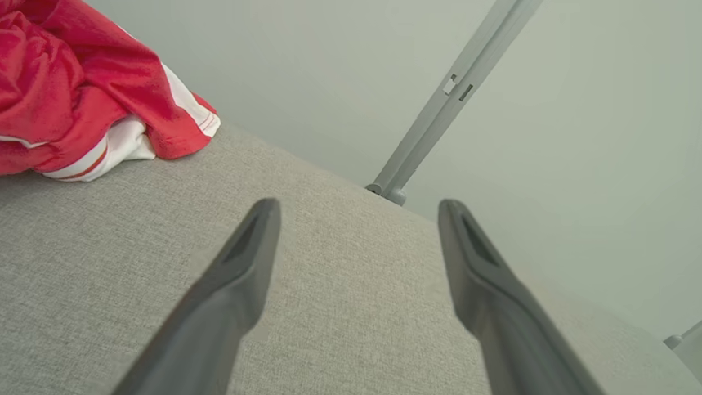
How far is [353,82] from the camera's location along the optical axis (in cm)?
72.8

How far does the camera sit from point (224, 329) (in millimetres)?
73

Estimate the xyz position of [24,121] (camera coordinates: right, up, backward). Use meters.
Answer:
(-0.174, 0.041, -0.207)

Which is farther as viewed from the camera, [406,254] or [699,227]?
[699,227]

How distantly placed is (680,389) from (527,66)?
1.809 feet

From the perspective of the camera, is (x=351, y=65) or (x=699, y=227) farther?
(x=699, y=227)

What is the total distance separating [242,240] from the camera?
91 mm

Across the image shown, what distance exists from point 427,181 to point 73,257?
0.71m

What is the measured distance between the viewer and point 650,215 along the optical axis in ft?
2.96

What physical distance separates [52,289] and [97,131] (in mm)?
113

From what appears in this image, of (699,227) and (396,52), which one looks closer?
(396,52)

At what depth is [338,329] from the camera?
28.7 centimetres

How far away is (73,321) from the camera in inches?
7.95

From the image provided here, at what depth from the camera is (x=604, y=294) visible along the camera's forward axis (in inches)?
40.48

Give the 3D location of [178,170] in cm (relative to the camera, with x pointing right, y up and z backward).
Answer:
(-14.4, 2.3, -33.3)

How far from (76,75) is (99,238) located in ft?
0.40

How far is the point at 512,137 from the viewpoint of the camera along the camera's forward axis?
0.80m

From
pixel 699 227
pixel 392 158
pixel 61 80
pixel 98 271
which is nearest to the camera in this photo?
pixel 98 271

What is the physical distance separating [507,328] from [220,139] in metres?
0.39

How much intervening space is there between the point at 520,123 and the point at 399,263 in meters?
0.53

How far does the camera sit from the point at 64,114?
0.808ft

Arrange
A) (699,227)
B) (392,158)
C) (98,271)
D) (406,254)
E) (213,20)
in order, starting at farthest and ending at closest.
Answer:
(699,227) > (392,158) > (213,20) > (406,254) > (98,271)

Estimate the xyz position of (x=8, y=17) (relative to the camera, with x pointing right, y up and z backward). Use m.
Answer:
(-0.205, 0.108, -0.227)
